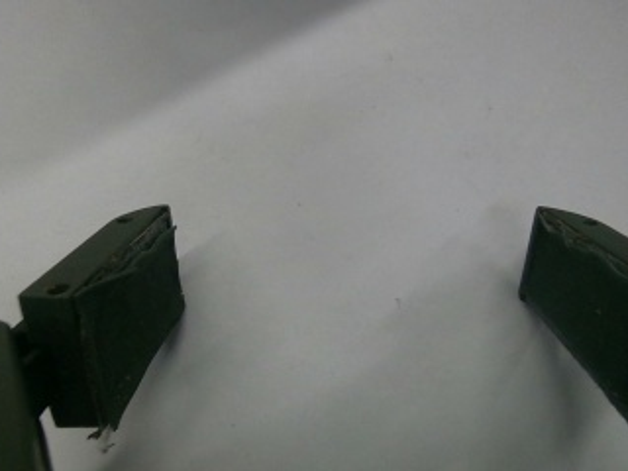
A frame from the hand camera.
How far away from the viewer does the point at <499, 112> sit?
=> 12.5cm or so.
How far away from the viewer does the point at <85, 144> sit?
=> 12.1cm or so.
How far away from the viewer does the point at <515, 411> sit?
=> 9.0cm or so.
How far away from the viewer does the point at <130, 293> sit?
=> 7.0cm or so.
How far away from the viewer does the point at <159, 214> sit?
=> 8.3cm or so.
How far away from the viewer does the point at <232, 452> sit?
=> 8.7cm or so.
